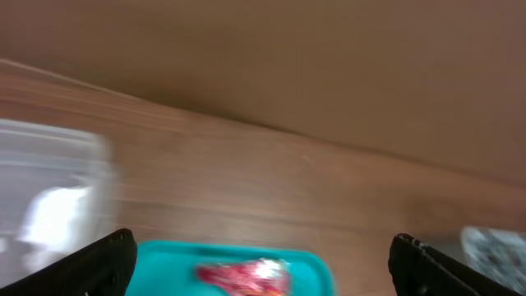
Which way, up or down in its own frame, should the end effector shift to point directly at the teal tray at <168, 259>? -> Down.
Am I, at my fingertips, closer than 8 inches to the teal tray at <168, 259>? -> No.
